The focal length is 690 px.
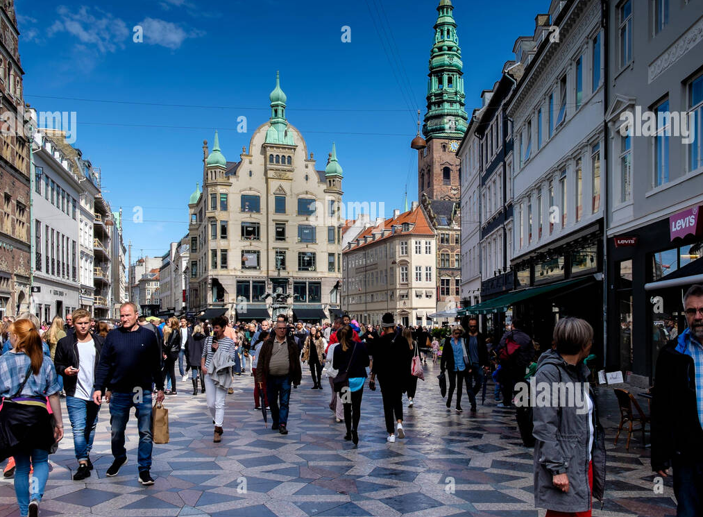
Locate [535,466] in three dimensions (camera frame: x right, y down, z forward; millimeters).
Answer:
(1159, 1312, 4404)

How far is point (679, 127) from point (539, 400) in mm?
12856

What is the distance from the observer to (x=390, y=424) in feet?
34.5

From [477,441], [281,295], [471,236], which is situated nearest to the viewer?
[477,441]

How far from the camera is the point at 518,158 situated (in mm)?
32264

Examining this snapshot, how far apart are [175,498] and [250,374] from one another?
65.9 ft

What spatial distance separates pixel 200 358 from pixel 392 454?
1010 cm

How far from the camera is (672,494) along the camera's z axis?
718cm

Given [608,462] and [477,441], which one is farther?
[477,441]

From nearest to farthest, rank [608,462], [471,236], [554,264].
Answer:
[608,462] → [554,264] → [471,236]

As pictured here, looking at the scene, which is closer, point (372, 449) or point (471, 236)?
point (372, 449)

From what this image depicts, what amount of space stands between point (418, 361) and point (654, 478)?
17.8ft

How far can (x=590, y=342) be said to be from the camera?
4433 millimetres

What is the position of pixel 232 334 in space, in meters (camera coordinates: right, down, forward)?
(-2.05, 1.30, 11.93)

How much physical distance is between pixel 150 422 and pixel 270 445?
2672mm

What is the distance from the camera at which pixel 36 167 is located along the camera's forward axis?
130ft

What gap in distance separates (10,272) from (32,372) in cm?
3037

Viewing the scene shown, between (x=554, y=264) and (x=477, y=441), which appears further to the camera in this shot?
(x=554, y=264)

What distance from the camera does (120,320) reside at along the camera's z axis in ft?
26.9

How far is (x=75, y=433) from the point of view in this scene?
26.8 feet

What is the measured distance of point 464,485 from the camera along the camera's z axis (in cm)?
767

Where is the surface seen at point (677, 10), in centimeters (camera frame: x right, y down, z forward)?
(711, -542, 1510)

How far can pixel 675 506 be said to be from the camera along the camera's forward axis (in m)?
6.82
